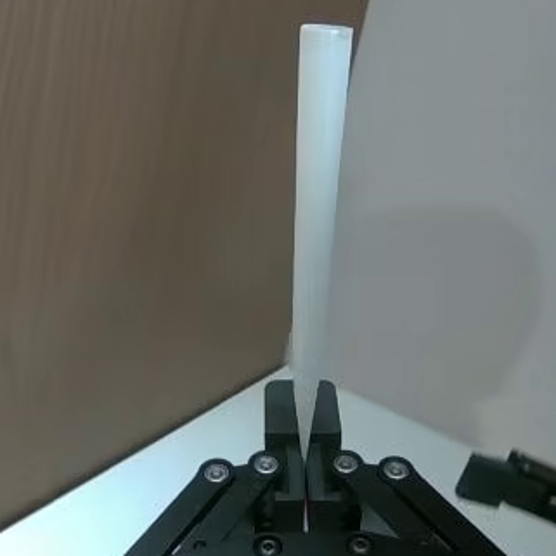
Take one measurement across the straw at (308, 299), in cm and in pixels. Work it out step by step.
Real size: about 9.6 cm
Endpoints: (299, 454), (326, 25)
Apparent size = sqrt((326 - 299)^2 + (454 - 25)^2) = 430 px
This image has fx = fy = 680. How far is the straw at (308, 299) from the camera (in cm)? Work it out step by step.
Distance from the camera = focal length * real size / apparent size = 680 * 9.6 / 430 = 15.2 cm
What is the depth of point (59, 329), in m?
0.485
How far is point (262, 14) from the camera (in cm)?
56.8
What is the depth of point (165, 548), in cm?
14.3
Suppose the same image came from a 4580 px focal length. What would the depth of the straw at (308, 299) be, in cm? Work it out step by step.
Distance from the camera = focal length * real size / apparent size = 4580 * 9.6 / 430 = 102.3 cm
